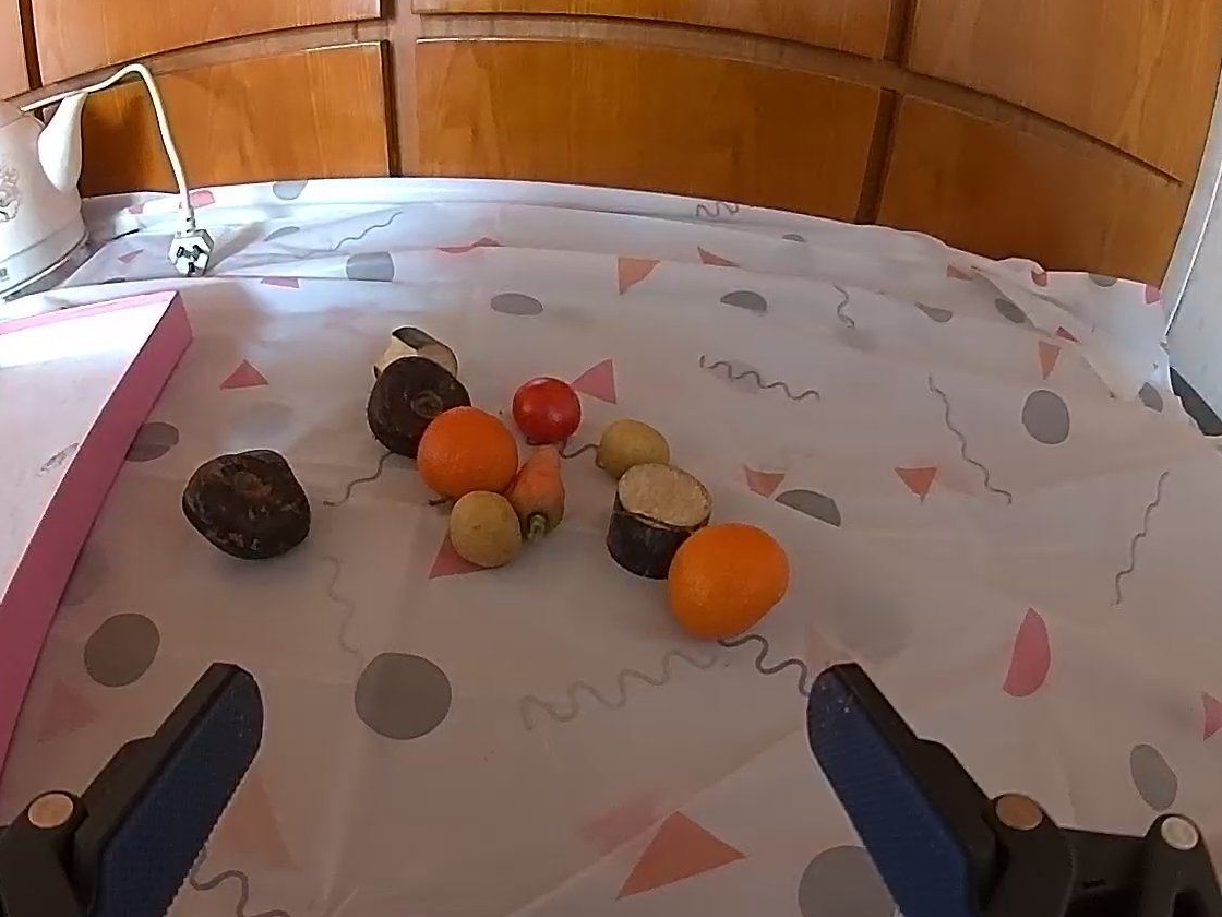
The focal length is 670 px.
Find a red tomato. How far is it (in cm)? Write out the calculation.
Location: (546, 409)
Endpoints: (535, 377), (557, 441)
Size in pixels = sqrt((557 - 535)^2 + (441 - 377)^2) = 68 px
Actual size ≈ 2.9 cm
Distance from the camera = focal length * actual size / size in pixels = 670 * 2.9 / 68 = 28.6 cm
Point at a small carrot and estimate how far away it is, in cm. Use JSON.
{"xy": [539, 498], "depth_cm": 24.3}
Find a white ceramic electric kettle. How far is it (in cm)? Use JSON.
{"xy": [0, 202], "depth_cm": 36.4}
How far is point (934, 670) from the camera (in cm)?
19.8
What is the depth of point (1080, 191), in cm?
41.3
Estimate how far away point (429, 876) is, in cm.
15.0
